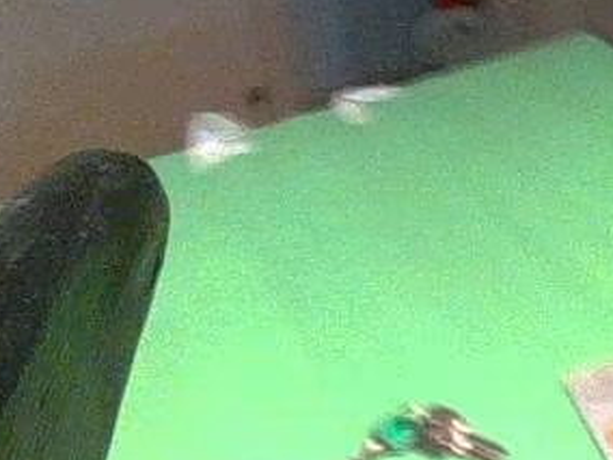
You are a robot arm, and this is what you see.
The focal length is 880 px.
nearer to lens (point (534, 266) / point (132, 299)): Point (132, 299)
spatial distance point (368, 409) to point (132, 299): 36.9cm
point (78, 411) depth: 7.5cm
